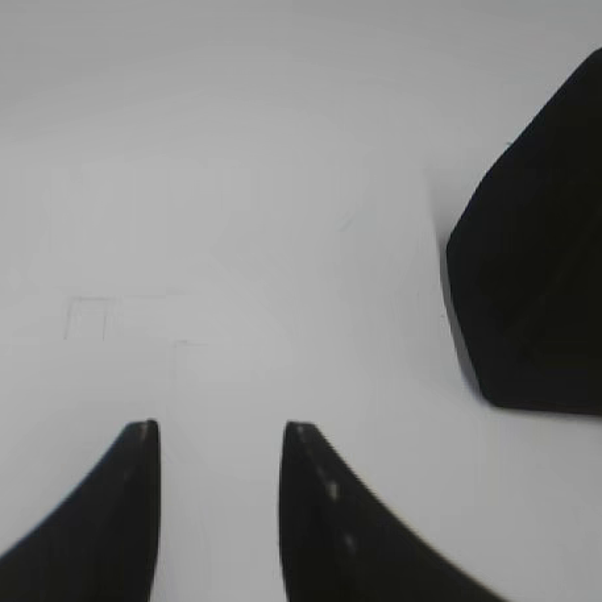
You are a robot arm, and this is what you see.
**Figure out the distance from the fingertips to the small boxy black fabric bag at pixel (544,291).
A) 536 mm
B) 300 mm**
B

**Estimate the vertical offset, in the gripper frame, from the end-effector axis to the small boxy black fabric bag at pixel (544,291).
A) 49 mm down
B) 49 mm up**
A

